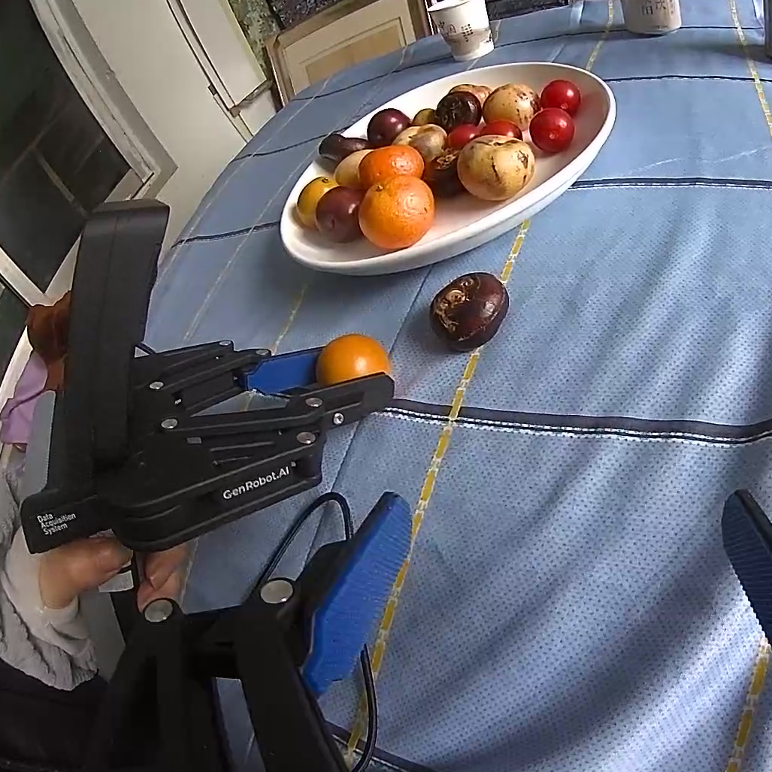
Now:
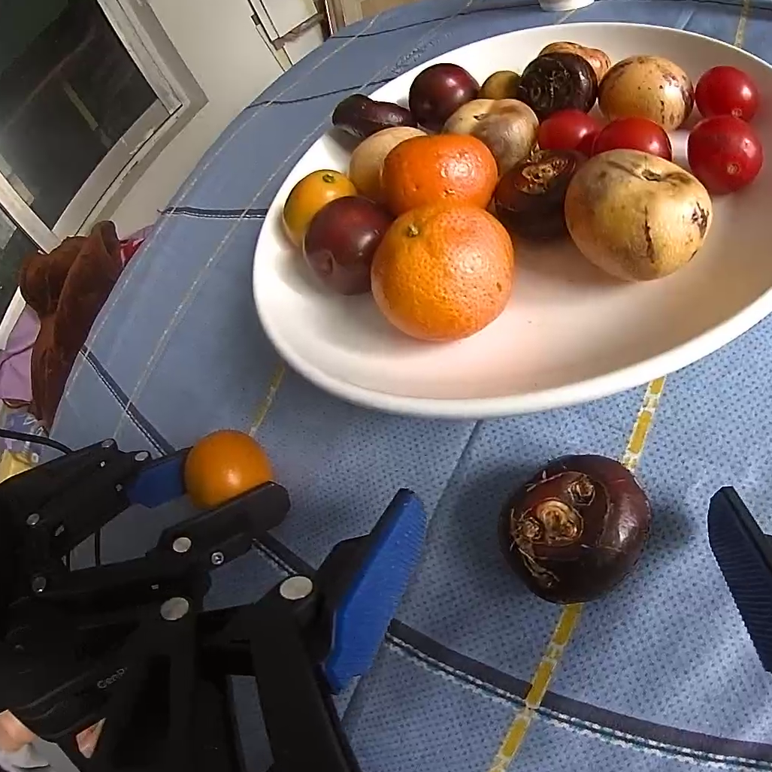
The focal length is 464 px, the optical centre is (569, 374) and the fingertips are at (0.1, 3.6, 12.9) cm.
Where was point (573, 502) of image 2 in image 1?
[464, 288]
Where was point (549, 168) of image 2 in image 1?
[451, 155]
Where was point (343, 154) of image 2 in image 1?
[327, 171]
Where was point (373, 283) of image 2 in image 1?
[360, 222]
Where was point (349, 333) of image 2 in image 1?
[348, 256]
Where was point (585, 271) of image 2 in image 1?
[473, 203]
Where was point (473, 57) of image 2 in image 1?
[406, 102]
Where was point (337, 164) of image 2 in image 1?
[326, 175]
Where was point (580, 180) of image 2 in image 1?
[462, 153]
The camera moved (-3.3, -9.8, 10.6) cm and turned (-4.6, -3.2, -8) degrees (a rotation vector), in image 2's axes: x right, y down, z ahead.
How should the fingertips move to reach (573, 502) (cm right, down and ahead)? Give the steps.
Match in image 1: (464, 288)
Lens distortion: small
Corrected for the turn = (464, 288) rotated by (4.6, 3.2, 8) degrees = (505, 238)
Shift in y = 238 − 502 = -264 px
Pixels from centre = 238 − 374 = -136 px
Depth = (focal length × move down − pixels from centre × move ahead) / shift = (464 × (-9.8) − (-136) × 10.6) / (-264) = (-4547.2 − (-1441.6)) / (-264) = -3105.6 / (-264) = 11.8 cm
Right of the camera = (x − centre x) × depth / focal length = (573 − 569) × 11.8 / 464 = 0.1 cm
Down from the camera = (y − centre y) × depth / focal length = (502 − 374) × 11.8 / 464 = 3.3 cm
Offset = (right, down, depth) − fingertips = (0.1, 3.3, 11.8) − (0.1, 3.6, 12.9) = (0.0, -0.3, -1.1) cm
If I closed now, would that point be between the fingertips? yes
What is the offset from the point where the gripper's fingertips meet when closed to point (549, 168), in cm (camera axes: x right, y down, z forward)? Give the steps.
Match in image 1: (451, 155)
Lens distortion: too large to triangulate
Estimated depth ≈ 16.2 cm
Right of the camera ≈ -0.7 cm
Down from the camera ≈ -7.8 cm
Offset = (right, down, depth) − fingertips = (-0.7, -7.8, 16.2) − (0.1, 3.6, 12.9) = (-0.8, -11.4, 3.3) cm
If I closed now, would that point be between the fingertips? no
